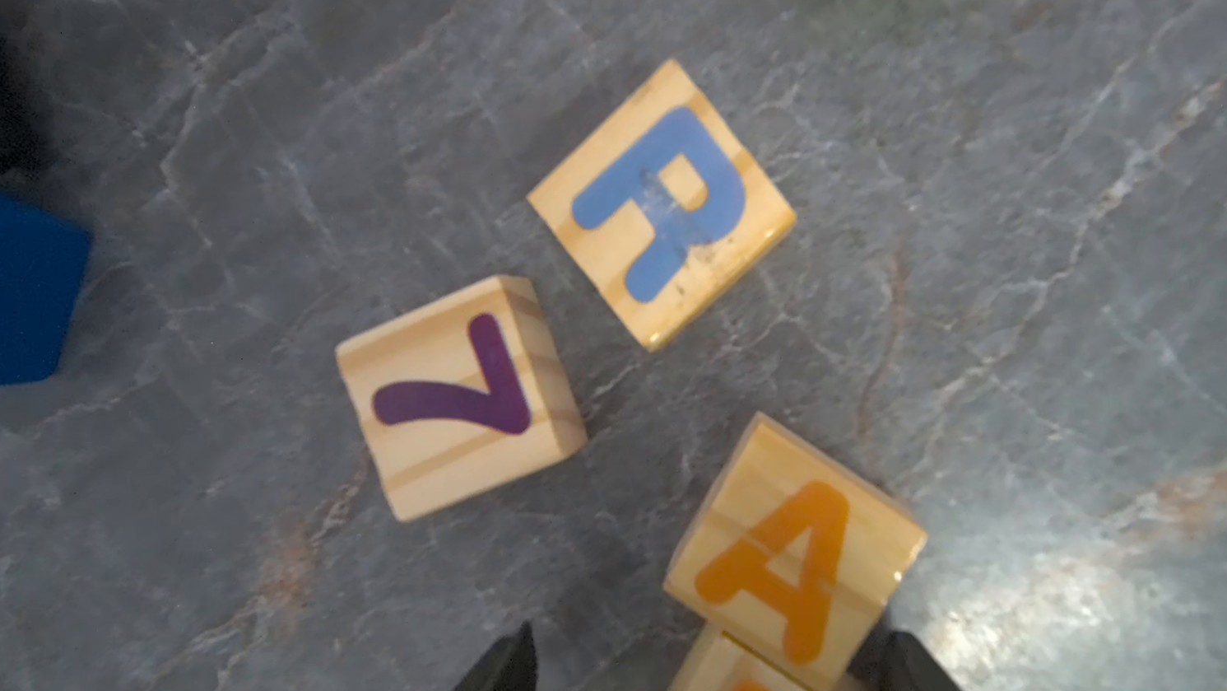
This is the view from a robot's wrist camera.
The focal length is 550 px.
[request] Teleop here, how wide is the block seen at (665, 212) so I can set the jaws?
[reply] Approximately 2.9 cm.
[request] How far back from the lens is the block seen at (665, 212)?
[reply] Approximately 8.3 cm.
